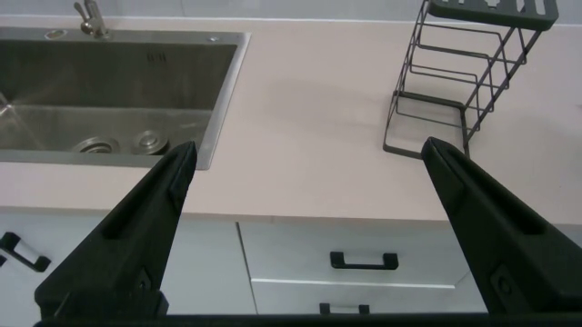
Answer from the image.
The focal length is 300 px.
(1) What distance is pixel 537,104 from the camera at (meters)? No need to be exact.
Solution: 0.50 m.
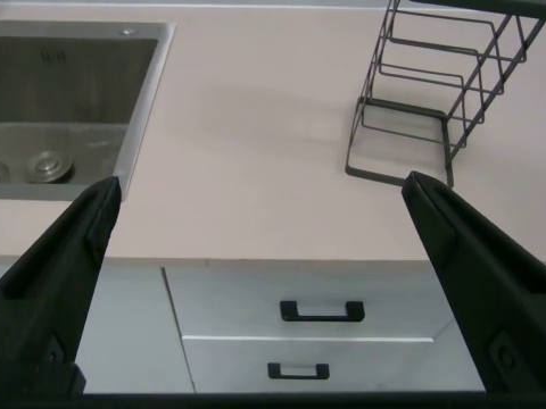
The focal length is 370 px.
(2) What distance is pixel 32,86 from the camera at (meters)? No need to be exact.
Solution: 0.63 m.
